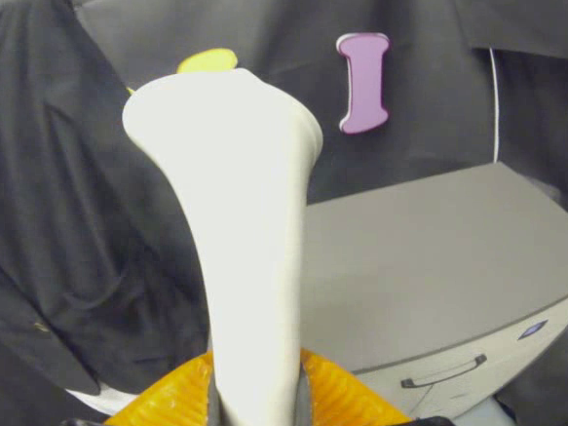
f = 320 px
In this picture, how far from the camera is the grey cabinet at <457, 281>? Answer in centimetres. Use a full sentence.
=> The range from the camera to the grey cabinet at <457, 281> is 34.7 cm.
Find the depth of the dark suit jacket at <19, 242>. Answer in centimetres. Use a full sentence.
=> The distance from the camera to the dark suit jacket at <19, 242> is 26.7 cm.
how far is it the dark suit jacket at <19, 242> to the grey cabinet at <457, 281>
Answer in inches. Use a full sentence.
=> The direct distance between the dark suit jacket at <19, 242> and the grey cabinet at <457, 281> works out to 20.5 in.
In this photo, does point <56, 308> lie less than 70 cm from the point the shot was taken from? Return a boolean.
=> True
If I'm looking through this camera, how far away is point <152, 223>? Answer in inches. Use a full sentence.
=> Seen from the camera, point <152, 223> lies at a depth of 12.6 in.
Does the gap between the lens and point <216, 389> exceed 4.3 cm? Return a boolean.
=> True
